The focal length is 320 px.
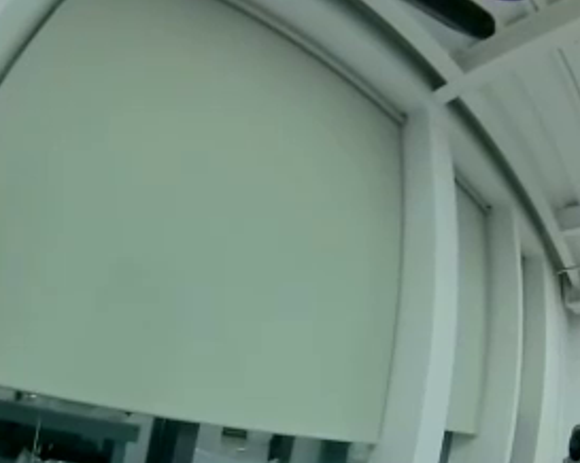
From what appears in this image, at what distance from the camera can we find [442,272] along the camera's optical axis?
4.349ft

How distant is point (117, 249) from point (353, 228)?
0.848 metres

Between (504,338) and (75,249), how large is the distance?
2.240m

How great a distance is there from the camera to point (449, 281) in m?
1.342

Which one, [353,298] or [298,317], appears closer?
[298,317]

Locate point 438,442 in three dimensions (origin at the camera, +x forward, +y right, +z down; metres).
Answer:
(1.047, 0.623, 0.750)

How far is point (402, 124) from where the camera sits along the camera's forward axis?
179.3 centimetres

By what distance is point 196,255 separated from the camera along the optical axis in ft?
2.724

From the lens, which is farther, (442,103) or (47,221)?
(442,103)

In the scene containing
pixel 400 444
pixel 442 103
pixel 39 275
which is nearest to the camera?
pixel 39 275

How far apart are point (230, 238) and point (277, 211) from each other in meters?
0.205

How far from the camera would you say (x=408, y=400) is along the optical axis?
42.51 inches

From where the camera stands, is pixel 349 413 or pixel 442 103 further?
pixel 442 103

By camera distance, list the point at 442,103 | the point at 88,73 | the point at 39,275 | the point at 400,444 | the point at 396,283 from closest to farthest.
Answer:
the point at 39,275 < the point at 88,73 < the point at 400,444 < the point at 396,283 < the point at 442,103

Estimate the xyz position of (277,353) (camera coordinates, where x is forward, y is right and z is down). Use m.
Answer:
(0.886, -0.028, 0.346)

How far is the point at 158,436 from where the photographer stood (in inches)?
29.79

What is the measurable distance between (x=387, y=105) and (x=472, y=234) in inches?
37.47

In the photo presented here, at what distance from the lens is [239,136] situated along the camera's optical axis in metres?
1.060

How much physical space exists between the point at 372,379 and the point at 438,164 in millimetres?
1052

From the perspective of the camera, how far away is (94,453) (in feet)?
2.827

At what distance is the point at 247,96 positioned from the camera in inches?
45.30

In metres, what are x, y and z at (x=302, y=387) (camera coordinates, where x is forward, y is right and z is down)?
(0.906, 0.055, 0.464)

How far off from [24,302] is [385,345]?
1.199 metres
